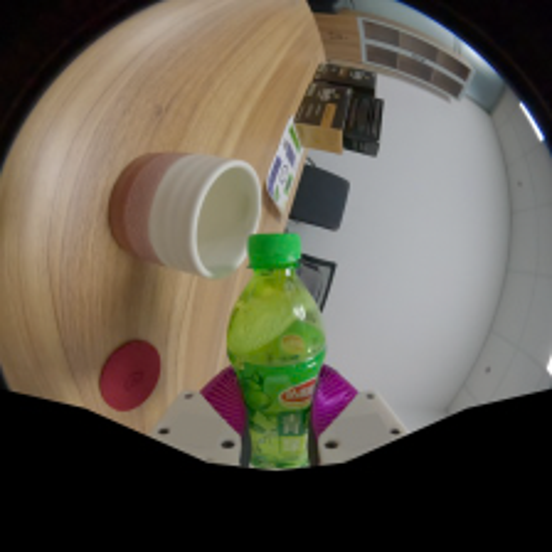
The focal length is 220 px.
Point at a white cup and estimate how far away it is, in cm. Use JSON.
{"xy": [193, 210], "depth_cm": 8.7}
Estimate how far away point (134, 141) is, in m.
0.100
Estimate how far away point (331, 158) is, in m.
1.418
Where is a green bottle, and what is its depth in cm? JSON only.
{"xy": [277, 351], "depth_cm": 9.2}
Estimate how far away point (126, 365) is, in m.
0.149
